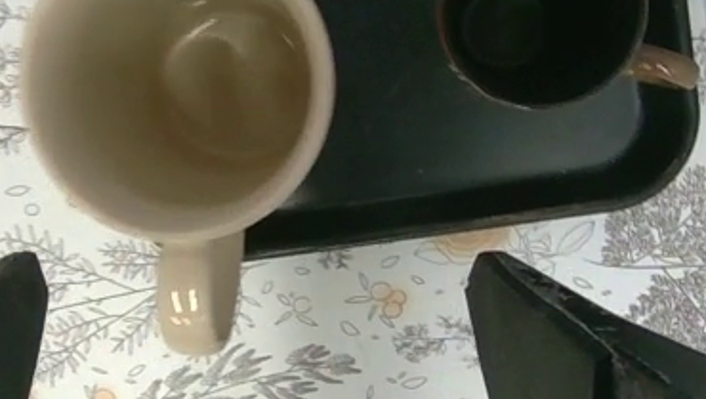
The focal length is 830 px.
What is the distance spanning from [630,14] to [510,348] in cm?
19.1

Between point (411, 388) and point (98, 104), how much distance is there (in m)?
0.20

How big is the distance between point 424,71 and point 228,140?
0.303 feet

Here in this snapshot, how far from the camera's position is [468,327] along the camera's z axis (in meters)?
0.39

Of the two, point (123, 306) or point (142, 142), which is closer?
point (142, 142)

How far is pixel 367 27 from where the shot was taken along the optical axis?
0.37m

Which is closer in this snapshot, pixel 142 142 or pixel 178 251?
pixel 178 251

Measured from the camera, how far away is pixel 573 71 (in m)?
0.32

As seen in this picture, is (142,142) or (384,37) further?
(384,37)

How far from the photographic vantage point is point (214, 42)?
362 millimetres

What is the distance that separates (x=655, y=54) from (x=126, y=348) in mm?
259

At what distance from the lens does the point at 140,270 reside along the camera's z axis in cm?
38.0

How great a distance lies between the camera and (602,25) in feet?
1.02

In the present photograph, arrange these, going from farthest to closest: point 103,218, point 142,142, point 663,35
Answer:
point 663,35 > point 142,142 > point 103,218

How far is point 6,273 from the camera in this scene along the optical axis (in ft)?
0.41

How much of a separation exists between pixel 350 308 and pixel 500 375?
0.821 feet

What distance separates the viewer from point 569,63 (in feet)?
1.06

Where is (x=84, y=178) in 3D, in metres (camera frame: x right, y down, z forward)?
(-0.081, -0.006, 0.241)

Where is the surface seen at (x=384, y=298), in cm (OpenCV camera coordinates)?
(1.3, 4.5, 38.3)

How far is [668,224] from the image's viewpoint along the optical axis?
37.9 centimetres

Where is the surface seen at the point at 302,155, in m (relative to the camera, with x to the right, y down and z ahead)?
(-0.015, -0.013, 0.234)

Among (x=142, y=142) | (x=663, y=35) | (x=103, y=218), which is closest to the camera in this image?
(x=103, y=218)

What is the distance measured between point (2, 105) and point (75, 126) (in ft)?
0.47
